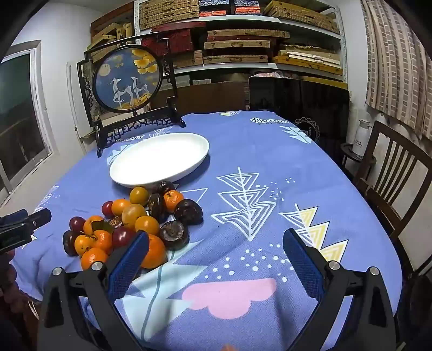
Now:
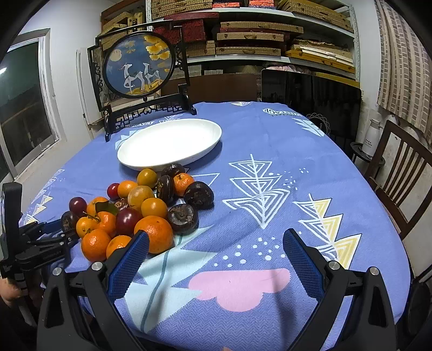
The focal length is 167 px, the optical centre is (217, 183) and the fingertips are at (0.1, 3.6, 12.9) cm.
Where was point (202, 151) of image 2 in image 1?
[191, 166]
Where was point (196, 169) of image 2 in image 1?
[186, 184]
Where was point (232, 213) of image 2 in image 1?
[220, 228]
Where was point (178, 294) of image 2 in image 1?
[173, 305]
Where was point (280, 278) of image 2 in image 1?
[267, 287]
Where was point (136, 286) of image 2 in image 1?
[134, 298]
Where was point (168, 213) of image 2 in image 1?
[160, 230]
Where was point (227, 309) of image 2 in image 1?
[218, 317]
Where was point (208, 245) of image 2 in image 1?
[198, 259]
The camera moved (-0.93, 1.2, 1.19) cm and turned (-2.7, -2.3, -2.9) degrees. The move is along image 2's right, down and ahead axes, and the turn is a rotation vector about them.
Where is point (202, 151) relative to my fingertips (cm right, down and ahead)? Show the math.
Match in image 1: (191, 166)
Lens distortion: small
Without the rotation = (191, 166) rotated by (2.7, 2.3, 2.9) degrees = (199, 157)
Parallax in y = 157 - 151 = 6 px, too small to triangulate
Depth ≈ 30.4 cm
Right of the camera ≈ -2.7 cm
Down from the camera ≈ -6.1 cm
Offset = (right, down, depth) - fingertips = (-2.7, -6.1, 30.4) - (0.1, 3.6, 12.9) = (-2.8, -9.7, 17.5) cm
Between the fingers? no
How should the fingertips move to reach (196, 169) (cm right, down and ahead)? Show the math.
Match in image 1: (186, 184)
Lens distortion: small
Without the rotation = (186, 184) rotated by (2.7, 2.3, 2.9) degrees = (193, 175)
Parallax in y = 175 - 169 = 6 px, too small to triangulate
Depth ≈ 32.2 cm
Right of the camera ≈ -4.0 cm
Down from the camera ≈ -2.9 cm
Offset = (right, down, depth) - fingertips = (-4.0, -2.9, 32.2) - (0.1, 3.6, 12.9) = (-4.1, -6.5, 19.3) cm
Between the fingers? no
